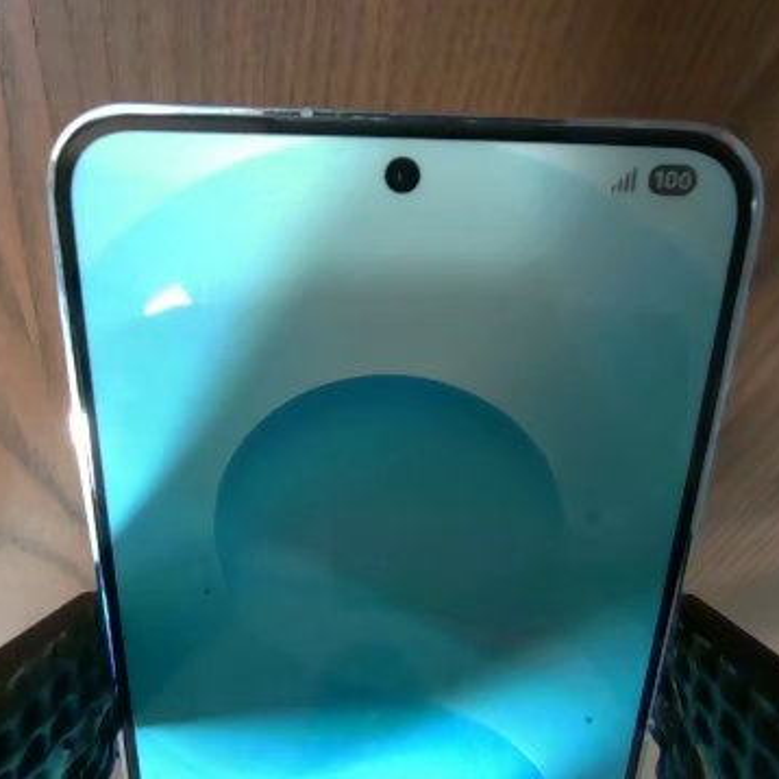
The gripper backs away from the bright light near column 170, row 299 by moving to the right.
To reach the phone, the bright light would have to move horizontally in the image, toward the right.
